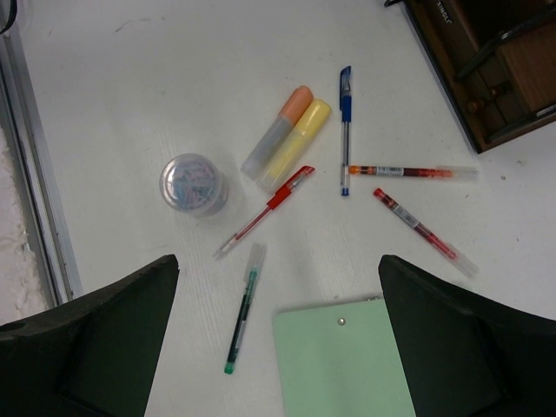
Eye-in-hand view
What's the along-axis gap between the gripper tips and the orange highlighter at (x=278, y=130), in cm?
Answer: 23.3 cm
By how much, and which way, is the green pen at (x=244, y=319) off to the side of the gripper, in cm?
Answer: 3.8 cm left
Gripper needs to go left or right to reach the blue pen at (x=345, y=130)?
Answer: Right
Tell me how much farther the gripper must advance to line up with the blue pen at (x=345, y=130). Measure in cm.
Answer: 24.1 cm
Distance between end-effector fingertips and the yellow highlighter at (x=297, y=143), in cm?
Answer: 24.5 cm
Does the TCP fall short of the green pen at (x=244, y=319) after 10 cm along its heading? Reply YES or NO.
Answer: NO
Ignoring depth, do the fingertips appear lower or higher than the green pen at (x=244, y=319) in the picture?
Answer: Higher
